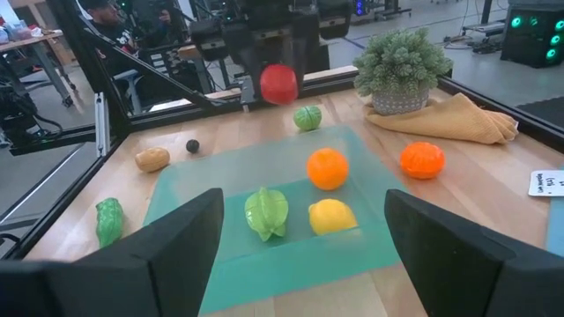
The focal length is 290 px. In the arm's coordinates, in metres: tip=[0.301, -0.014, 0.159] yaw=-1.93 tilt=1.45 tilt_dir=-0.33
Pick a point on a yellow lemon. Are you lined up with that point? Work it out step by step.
Yellow lemon: pixel (331, 216)
Going straight down, the gripper lands: below the image
Offset right in the image ≈ 0.017 m
Offset up in the image ≈ 0.144 m
Image right, in the arm's axes = (cos(yaw), sin(yaw)) = (cos(-1.93), sin(-1.93)) = (-0.352, -0.936)
Image up, in the arm's axes = (-sin(yaw), cos(yaw)) = (0.936, -0.352)
Move = offset right * image right + offset up * image up = 0.017 * (-0.352, -0.936) + 0.144 * (0.936, -0.352) = (0.129, -0.067) m
Target = tip + move = (0.301, -0.014) + (0.129, -0.067) = (0.430, -0.081) m
Distance to move = sqrt(0.129^2 + (-0.067)^2) = 0.145 m
Lined up (within 0.02 m)? 0.145 >= 0.02, so no
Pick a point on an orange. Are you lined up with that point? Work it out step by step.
Orange: pixel (328, 165)
Going straight down, the gripper lands: below the image
Offset right in the image ≈ 0.026 m
Offset up in the image ≈ 0.223 m
Image right, in the arm's axes = (cos(yaw), sin(yaw)) = (cos(-1.93), sin(-1.93)) = (-0.352, -0.936)
Image up, in the arm's axes = (-sin(yaw), cos(yaw)) = (0.936, -0.352)
Move = offset right * image right + offset up * image up = 0.026 * (-0.352, -0.936) + 0.223 * (0.936, -0.352) = (0.200, -0.103) m
Target = tip + move = (0.301, -0.014) + (0.200, -0.103) = (0.501, -0.117) m
Distance to move = sqrt(0.200^2 + (-0.103)^2) = 0.225 m
Lined up (within 0.02 m)? 0.225 >= 0.02, so no
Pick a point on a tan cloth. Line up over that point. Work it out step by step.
Tan cloth: pixel (451, 119)
Going straight down, the gripper lands: below the image
Offset right in the image ≈ 0.227 m
Offset up in the image ≈ 0.322 m
Image right, in the arm's axes = (cos(yaw), sin(yaw)) = (cos(-1.93), sin(-1.93)) = (-0.352, -0.936)
Image up, in the arm's axes = (-sin(yaw), cos(yaw)) = (0.936, -0.352)
Move = offset right * image right + offset up * image up = 0.227 * (-0.352, -0.936) + 0.322 * (0.936, -0.352) = (0.221, -0.326) m
Target = tip + move = (0.301, -0.014) + (0.221, -0.326) = (0.522, -0.340) m
Distance to move = sqrt(0.221^2 + (-0.326)^2) = 0.394 m
Lined up to begin with (within 0.02 m)? 0.394 >= 0.02, so no
